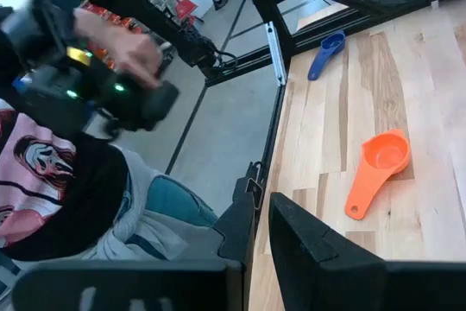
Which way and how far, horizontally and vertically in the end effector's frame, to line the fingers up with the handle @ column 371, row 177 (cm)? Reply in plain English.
The in-plane displacement from the gripper axis to the handle @ column 371, row 177 amounts to 17.5 centimetres to the right and 10.5 centimetres down.
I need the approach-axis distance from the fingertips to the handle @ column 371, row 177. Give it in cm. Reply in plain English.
The approach depth from the fingertips to the handle @ column 371, row 177 is about 25.4 centimetres.
